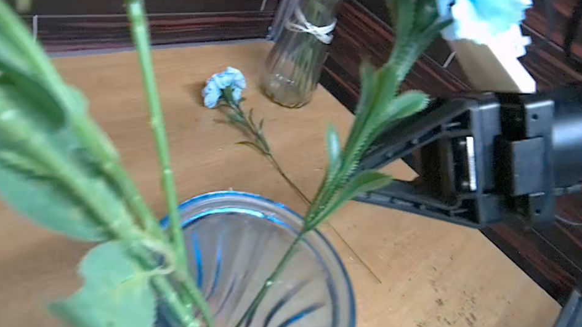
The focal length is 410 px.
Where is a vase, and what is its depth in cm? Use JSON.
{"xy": [295, 58], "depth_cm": 70.5}
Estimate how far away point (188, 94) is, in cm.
66.2
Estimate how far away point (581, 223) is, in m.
0.612
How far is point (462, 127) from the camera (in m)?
0.220
